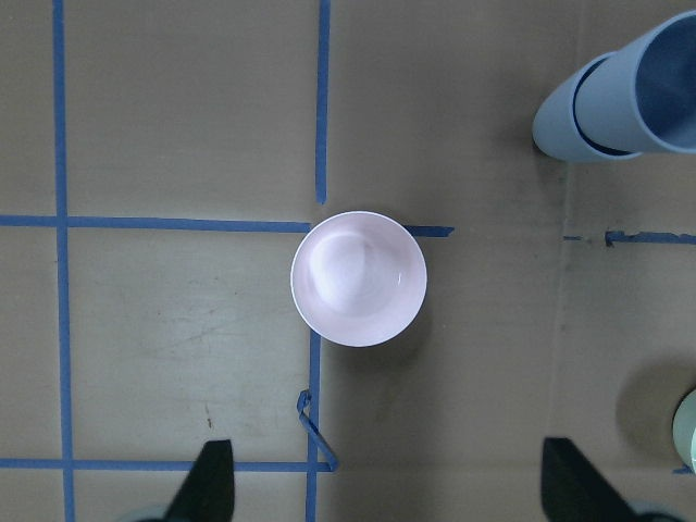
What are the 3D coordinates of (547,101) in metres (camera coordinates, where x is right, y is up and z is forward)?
(0.168, 0.137, 0.432)

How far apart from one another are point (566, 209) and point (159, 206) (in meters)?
0.386

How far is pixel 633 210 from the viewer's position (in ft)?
1.599

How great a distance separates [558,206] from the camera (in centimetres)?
48.4

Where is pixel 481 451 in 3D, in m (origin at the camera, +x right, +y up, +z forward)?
(0.129, -0.193, 0.507)

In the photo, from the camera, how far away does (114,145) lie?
0.462m

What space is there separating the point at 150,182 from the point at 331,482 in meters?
0.341

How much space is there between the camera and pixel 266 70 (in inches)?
18.12

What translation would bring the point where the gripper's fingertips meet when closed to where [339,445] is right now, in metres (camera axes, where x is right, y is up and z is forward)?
(-0.025, -0.126, 0.340)

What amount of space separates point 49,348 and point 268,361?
0.682ft

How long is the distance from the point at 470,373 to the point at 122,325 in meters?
0.340

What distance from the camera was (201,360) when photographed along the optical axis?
48.6 centimetres

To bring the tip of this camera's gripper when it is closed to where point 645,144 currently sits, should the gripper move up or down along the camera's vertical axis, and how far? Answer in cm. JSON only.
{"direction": "up", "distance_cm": 13.2}

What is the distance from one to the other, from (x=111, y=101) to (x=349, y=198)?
0.768 ft

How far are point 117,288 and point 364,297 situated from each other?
0.767 feet

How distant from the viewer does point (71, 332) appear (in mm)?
478

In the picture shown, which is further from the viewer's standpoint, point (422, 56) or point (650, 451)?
point (650, 451)

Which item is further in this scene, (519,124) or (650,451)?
(650,451)

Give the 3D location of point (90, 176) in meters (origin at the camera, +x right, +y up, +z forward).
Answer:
(-0.242, 0.077, 0.464)

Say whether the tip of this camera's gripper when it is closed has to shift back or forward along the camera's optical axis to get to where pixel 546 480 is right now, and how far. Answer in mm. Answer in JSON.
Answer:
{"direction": "back", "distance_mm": 18}

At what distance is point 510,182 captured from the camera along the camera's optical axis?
48.0 cm

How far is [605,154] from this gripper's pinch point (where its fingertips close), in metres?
0.312

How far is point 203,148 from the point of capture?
46.5 centimetres

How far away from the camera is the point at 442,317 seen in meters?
0.491
